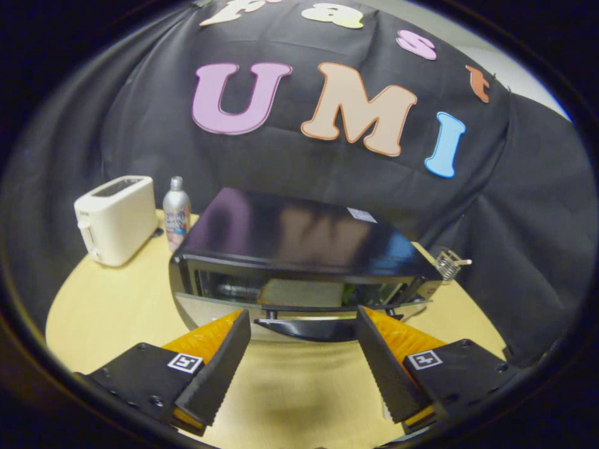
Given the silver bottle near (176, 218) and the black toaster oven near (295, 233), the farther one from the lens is the silver bottle.
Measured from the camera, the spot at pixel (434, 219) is 76.7 cm away.
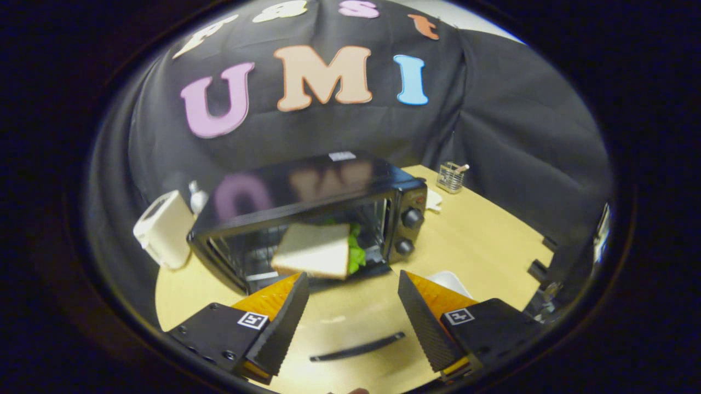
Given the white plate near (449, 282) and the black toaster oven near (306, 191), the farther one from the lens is the white plate.
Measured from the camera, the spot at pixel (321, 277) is 21.3 cm away.
